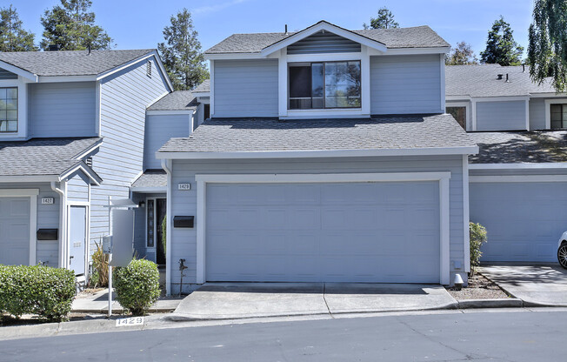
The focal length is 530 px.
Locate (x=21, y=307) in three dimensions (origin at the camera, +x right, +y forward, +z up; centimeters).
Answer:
(-485, 973, -234)

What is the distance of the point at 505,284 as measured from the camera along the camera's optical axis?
1173cm

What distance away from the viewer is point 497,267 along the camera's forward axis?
14438 mm

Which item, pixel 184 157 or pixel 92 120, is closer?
pixel 184 157

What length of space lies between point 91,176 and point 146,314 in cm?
597

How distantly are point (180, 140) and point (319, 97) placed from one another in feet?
14.9

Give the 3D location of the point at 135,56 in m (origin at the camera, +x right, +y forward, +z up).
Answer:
(-5.39, 19.14, 4.51)

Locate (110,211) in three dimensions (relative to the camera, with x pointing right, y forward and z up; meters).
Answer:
(-5.57, 16.89, -0.96)

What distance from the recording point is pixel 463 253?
1179 cm

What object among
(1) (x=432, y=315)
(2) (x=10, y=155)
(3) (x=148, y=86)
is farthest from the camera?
(3) (x=148, y=86)

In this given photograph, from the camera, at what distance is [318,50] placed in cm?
1554

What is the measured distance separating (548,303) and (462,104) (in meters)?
12.7

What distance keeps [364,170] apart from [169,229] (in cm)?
476

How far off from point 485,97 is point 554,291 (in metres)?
11.5

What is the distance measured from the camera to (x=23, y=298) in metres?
9.70

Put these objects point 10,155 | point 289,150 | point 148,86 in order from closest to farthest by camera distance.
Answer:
point 289,150, point 10,155, point 148,86

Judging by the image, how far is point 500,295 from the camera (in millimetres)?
10766

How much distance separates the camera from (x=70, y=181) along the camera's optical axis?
13.8 metres

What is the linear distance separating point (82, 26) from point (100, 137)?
26432 mm

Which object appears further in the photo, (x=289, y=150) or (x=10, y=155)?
(x=10, y=155)

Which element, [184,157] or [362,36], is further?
[362,36]

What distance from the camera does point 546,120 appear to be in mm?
21391

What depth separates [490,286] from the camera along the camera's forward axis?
11.6 metres
